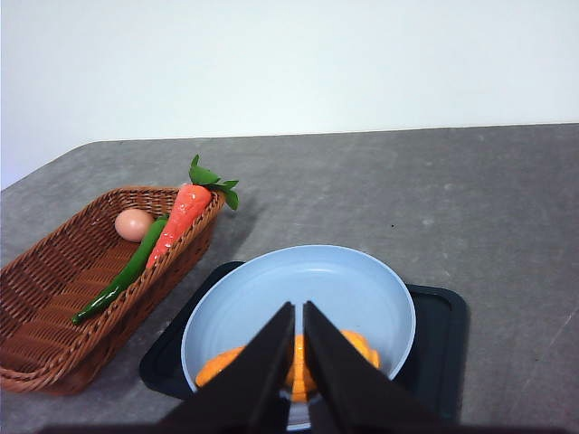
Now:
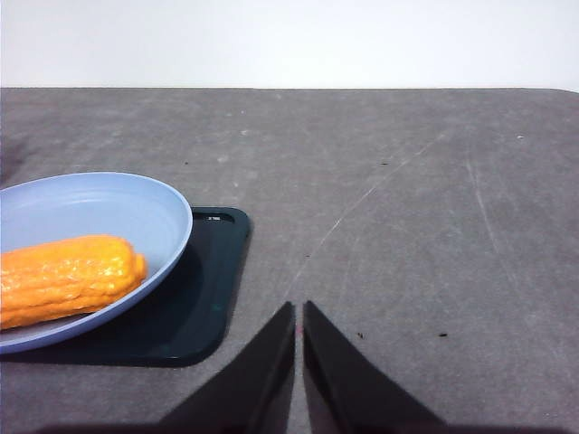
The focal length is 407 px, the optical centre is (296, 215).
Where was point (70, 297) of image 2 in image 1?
hidden
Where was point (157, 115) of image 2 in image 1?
[359, 166]
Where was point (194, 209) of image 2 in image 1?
[410, 288]
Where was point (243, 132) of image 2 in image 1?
[446, 187]
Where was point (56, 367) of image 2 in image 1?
out of view
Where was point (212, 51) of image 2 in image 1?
[410, 96]
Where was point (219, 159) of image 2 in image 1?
[424, 222]
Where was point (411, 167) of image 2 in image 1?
out of view
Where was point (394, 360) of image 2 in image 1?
out of view
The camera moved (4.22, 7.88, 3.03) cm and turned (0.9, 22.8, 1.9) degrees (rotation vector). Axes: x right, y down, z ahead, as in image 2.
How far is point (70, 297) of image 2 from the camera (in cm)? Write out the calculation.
Match in image 1: hidden, so can't triangulate
Depth ≈ 23.4 cm
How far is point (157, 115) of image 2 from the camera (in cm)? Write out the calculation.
Match in image 1: (359, 166)
Lens distortion: small
With the camera's turn undone = (359, 166) rotated by (-0.9, -22.8, -1.9) degrees = (193, 172)
Shift in y = 172 − 115 = 57 px
Pixels from centre = 172 − 215 = -43 px
Depth = (focal length × move down − pixels from centre × move ahead) / shift = (407 × 7.88 − (-43) × 3.03) / 57 = (3207.16 − (-130.29)) / 57 = 3337.45 / 57 = 58.6 cm
